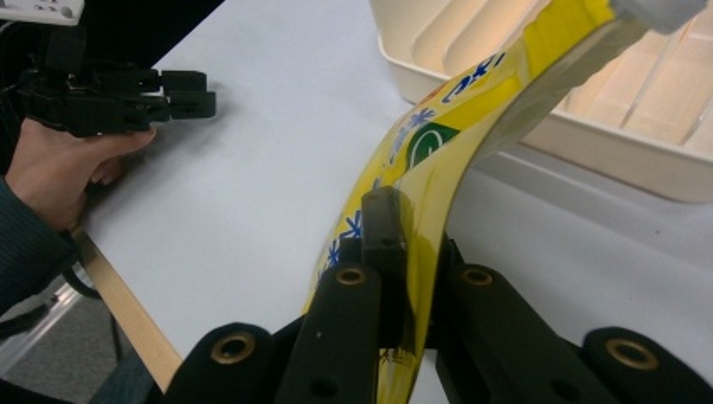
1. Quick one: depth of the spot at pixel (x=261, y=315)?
24.4cm
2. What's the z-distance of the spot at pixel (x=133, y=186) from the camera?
34.5cm
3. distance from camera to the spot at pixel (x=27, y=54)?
26.8cm
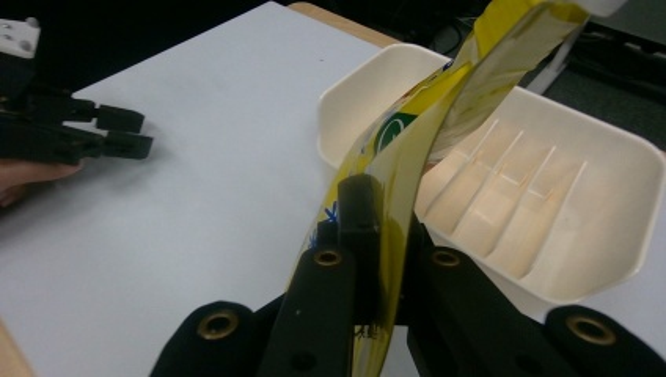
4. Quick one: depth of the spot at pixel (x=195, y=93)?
41.8cm
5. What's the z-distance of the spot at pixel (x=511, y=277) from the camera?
23.1cm
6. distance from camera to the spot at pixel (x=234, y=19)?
52.6cm
